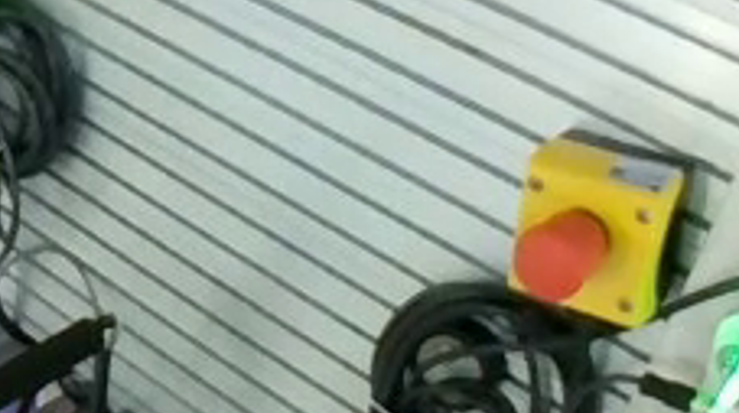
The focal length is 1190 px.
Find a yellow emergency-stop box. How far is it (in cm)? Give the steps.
Position in the image: (600, 213)
Endpoints: (521, 209), (666, 244)
Size in pixels = √((666 - 521)² + (244 - 209)²) = 149 px
Actual size ≈ 7.6 cm
Distance = focal length × actual size / size in pixels = 1190 × 7.6 / 149 = 60.7 cm
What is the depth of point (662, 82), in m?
0.59
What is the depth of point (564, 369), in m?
0.65
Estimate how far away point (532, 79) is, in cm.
63.4
